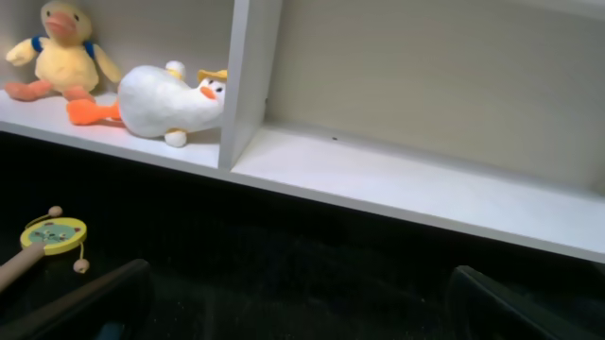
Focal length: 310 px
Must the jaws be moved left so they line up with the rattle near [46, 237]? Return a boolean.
True

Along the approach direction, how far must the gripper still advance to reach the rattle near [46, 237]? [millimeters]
141 mm

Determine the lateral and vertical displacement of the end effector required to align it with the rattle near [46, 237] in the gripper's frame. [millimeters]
Left by 235 mm / down by 111 mm

